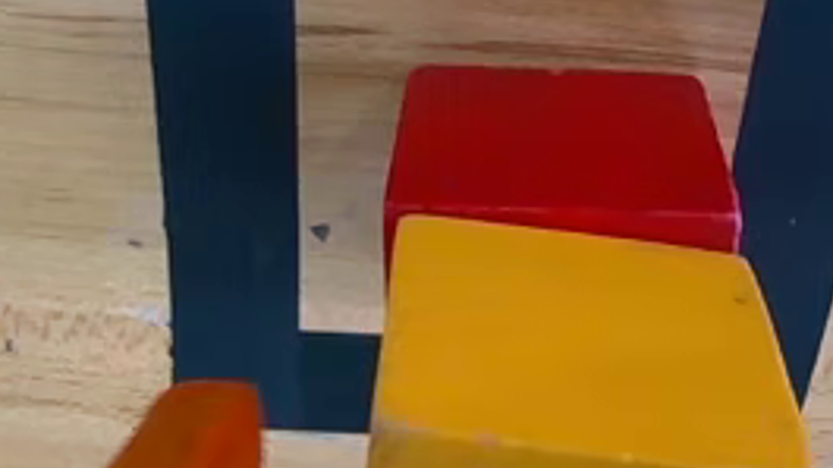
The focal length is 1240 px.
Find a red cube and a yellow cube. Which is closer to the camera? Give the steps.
Red cube: at (554, 161), depth ≈ 14.5 cm
Yellow cube: at (583, 438), depth ≈ 10.9 cm
Comparison: 10.9 < 14.5
Closer: yellow cube
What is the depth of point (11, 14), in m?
0.164
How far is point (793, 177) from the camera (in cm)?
17.7
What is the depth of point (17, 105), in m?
0.171
